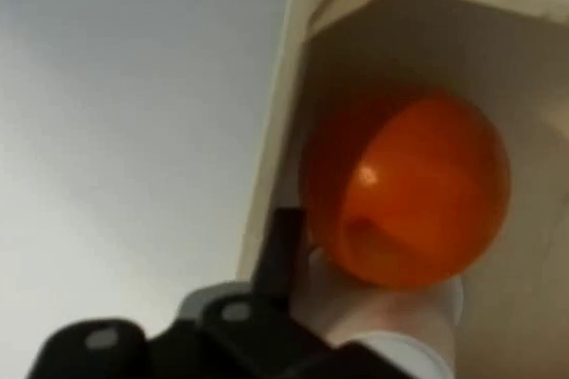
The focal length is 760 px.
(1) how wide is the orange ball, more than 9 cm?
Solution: No.
